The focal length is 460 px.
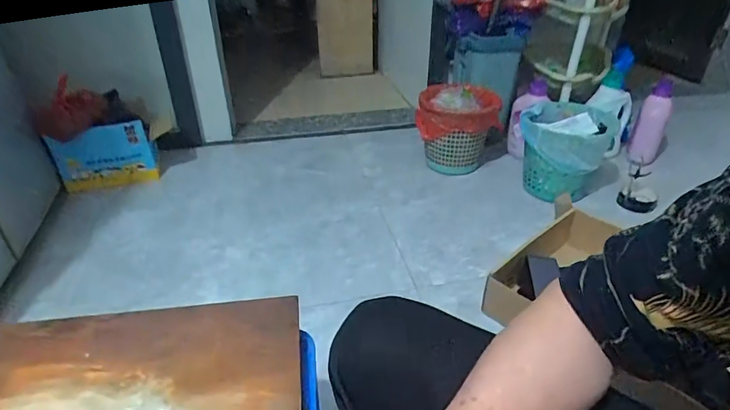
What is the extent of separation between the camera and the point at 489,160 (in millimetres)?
1439

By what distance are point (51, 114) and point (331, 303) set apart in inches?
35.40

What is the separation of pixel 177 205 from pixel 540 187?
102.5 centimetres

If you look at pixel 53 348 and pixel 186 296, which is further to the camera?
pixel 186 296

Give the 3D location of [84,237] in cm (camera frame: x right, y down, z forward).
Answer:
(-71.7, 8.3, 116.4)

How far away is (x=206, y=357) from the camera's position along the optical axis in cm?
51.8

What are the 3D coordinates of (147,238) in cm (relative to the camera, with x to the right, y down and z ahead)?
(-55.6, 8.6, 116.7)

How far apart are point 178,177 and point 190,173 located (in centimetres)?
4.2

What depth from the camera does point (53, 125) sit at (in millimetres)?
1215

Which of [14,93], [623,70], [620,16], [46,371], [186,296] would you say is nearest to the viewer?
[46,371]

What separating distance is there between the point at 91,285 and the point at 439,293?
2.595 feet

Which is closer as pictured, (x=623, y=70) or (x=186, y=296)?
(x=186, y=296)

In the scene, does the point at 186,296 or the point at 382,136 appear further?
the point at 382,136

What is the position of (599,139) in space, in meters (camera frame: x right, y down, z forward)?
(0.617, -0.173, 1.202)

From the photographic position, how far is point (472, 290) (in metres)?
1.03

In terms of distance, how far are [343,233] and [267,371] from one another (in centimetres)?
67.6

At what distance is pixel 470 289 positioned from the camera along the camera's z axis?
1.04 metres

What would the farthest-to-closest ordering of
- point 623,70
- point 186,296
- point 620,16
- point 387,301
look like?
point 623,70, point 620,16, point 186,296, point 387,301

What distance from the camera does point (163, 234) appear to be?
1174 mm

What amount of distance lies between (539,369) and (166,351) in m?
0.41

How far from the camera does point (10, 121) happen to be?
1.12m

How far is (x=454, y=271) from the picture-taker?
1.07 meters

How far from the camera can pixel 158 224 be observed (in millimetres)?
1209
